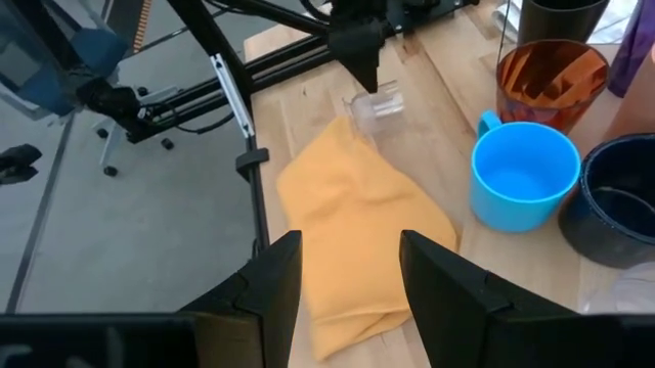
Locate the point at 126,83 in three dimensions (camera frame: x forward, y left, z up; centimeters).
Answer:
(252.0, 151.0, 79.4)

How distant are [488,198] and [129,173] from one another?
2170 millimetres

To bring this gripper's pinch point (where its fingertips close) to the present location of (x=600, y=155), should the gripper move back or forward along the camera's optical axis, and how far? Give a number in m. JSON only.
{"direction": "forward", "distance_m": 0.181}

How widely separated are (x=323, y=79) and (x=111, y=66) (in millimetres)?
1610

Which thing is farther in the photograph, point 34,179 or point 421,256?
point 34,179

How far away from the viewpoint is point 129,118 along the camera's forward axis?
67.1 centimetres

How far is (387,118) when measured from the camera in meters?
0.537

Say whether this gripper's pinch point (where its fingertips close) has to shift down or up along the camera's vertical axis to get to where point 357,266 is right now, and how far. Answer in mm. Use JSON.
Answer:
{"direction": "down", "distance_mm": 82}

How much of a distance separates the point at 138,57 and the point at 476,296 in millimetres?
3189

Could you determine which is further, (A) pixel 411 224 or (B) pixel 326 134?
(B) pixel 326 134

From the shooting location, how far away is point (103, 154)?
2.046 meters

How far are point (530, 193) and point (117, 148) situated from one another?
7.952 feet

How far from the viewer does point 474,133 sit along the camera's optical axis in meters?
0.478

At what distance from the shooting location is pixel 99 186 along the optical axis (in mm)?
2053

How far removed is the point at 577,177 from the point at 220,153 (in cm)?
176.1

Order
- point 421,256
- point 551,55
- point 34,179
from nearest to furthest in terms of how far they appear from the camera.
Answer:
point 421,256 → point 551,55 → point 34,179

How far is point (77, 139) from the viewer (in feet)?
7.807

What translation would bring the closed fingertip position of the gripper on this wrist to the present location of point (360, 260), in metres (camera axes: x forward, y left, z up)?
(0.315, -0.037, -0.075)

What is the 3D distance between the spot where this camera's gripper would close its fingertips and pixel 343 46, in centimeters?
28.5

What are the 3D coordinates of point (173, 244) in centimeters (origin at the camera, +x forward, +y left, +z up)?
(164.5, 74.7, -28.9)

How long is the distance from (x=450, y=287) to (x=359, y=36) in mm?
314

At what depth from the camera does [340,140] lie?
0.505 meters

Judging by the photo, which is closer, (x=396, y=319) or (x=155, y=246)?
(x=396, y=319)

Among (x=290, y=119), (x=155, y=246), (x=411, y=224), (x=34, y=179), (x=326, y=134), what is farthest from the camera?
(x=34, y=179)

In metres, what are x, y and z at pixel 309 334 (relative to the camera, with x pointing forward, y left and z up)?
(0.415, 0.018, -0.186)

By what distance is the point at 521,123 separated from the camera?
0.317 meters

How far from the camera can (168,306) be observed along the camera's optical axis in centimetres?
149.5
